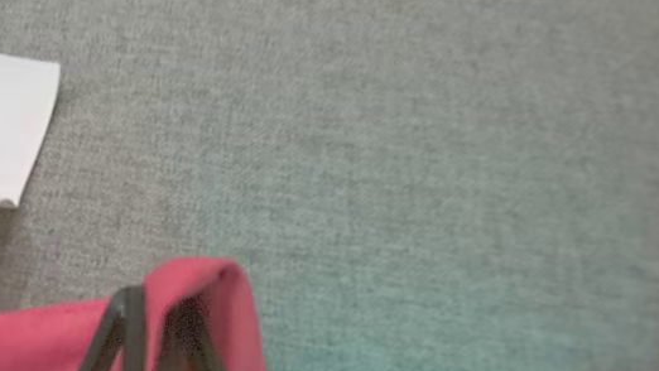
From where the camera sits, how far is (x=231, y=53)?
0.455 feet

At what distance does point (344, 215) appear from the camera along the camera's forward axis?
0.123 m

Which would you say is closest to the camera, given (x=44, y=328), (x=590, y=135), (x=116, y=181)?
(x=44, y=328)

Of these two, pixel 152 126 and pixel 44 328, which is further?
pixel 152 126

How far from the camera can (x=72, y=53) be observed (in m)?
0.130

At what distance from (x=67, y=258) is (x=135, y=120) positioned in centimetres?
3.3

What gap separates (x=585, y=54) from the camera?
160 millimetres

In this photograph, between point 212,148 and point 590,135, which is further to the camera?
point 590,135

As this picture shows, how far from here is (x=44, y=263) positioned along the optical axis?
0.104 m

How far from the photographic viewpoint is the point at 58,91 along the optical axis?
123 mm

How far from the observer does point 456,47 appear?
153 millimetres

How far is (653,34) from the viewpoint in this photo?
0.554 feet

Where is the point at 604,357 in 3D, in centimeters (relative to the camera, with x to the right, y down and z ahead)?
(4.6, 3.0, 12.1)

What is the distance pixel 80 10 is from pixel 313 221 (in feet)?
0.237

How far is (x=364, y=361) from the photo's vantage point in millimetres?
109

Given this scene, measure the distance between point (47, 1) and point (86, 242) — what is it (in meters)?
0.064

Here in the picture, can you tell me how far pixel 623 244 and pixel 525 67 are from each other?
1.69 inches

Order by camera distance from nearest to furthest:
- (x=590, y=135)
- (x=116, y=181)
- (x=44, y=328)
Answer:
(x=44, y=328), (x=116, y=181), (x=590, y=135)

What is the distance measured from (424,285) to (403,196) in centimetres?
1.8

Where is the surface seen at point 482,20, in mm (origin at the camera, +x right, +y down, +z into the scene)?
(32, -36, 159)

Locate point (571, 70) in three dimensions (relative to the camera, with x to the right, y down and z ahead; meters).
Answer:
(0.050, -0.024, 0.156)

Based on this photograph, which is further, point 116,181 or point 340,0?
point 340,0
